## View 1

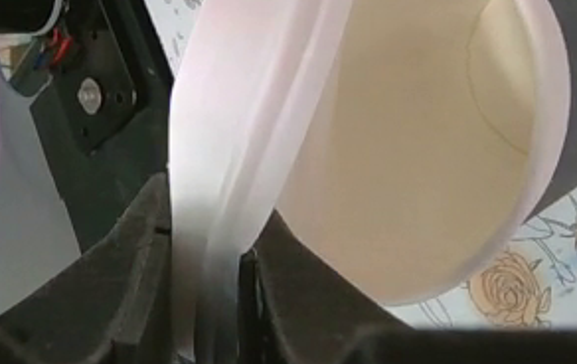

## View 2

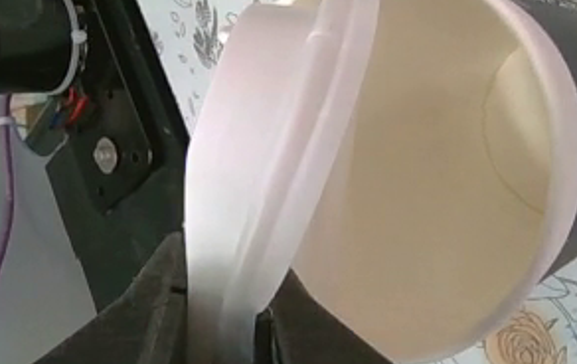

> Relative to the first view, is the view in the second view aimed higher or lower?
Higher
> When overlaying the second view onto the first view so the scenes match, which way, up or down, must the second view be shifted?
Up
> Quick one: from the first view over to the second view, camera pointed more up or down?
Up
